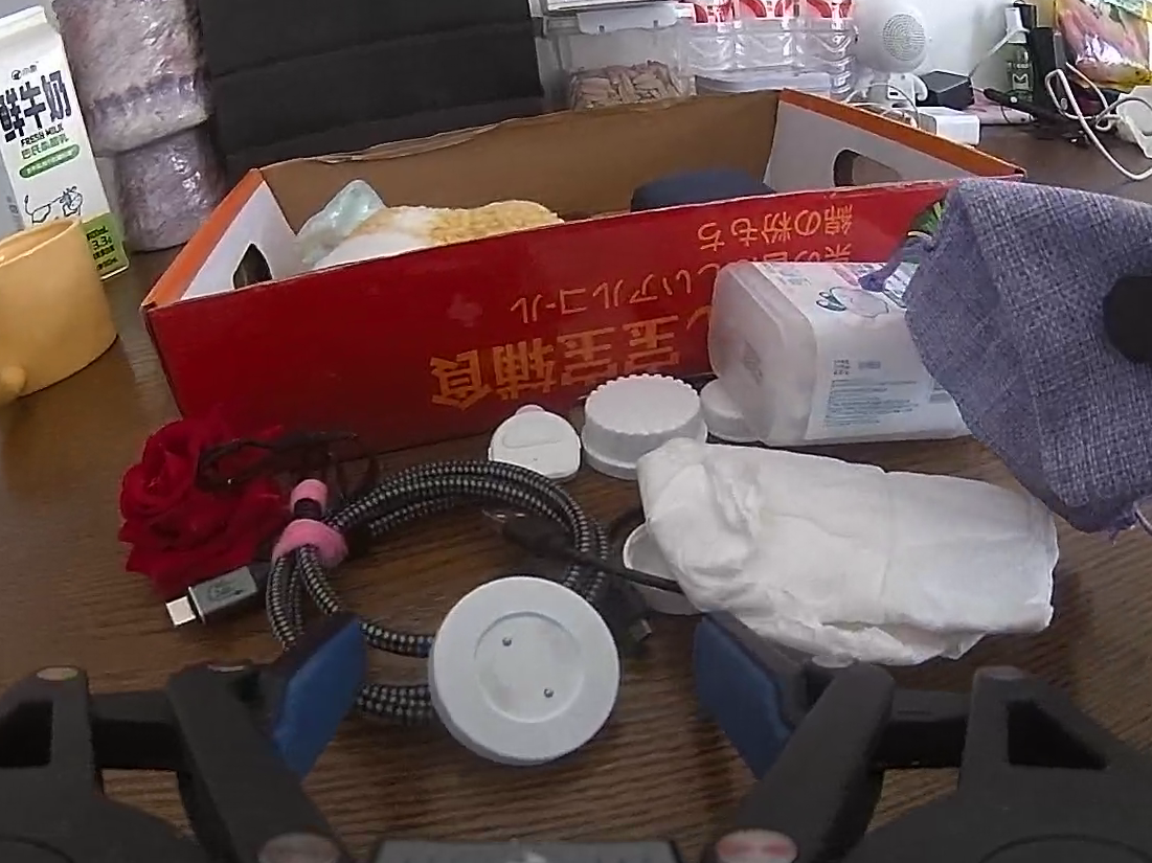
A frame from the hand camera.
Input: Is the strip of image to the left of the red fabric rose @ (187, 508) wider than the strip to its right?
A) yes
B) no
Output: B
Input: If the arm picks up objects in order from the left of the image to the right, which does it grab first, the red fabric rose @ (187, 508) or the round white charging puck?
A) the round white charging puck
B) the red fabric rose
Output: B
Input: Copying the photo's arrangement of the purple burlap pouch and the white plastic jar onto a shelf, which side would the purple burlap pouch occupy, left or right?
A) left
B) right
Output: B
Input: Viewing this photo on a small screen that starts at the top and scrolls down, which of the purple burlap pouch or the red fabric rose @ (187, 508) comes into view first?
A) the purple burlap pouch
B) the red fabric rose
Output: A
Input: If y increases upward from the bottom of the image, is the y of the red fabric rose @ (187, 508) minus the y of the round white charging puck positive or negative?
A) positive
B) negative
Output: A
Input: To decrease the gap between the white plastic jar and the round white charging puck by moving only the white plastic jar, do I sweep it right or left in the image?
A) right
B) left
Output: B
